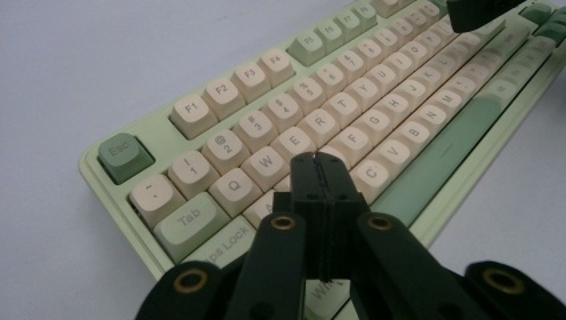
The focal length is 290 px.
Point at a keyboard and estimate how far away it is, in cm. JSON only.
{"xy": [202, 100], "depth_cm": 14.6}
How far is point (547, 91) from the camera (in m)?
0.220
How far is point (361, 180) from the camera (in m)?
0.135
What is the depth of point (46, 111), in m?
0.188
